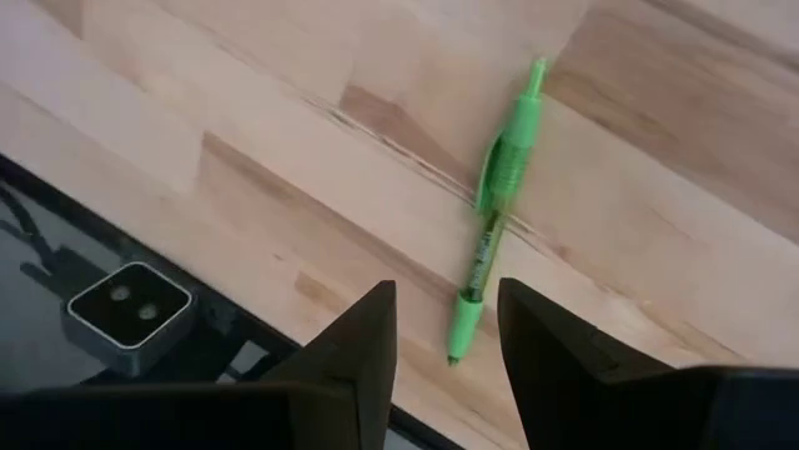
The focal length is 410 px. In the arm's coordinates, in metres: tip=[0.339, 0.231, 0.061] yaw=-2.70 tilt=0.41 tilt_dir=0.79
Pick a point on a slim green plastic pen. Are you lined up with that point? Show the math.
Slim green plastic pen: pixel (496, 205)
Going straight down, the gripper lands at: (492, 207)
Gap right in the picture ≈ 0.001 m
Gap up in the picture ≈ 0.002 m
Picture right, in the arm's axes = (cos(yaw), sin(yaw)) = (cos(-2.70), sin(-2.70)) = (-0.904, -0.427)
Picture up, in the arm's axes = (-sin(yaw), cos(yaw)) = (0.427, -0.904)
Move = gap right × picture right + gap up × picture up = 0.001 × (-0.904, -0.427) + 0.002 × (0.427, -0.904) = (0.000, -0.002) m
Target = tip + move = (0.339, 0.231) + (0.000, -0.002) = (0.339, 0.229) m
Distance to move = √(0.000² + (-0.002)²) = 0.002 m
Lined up (within 0.02 m)? 0.002 < 0.02, so yes
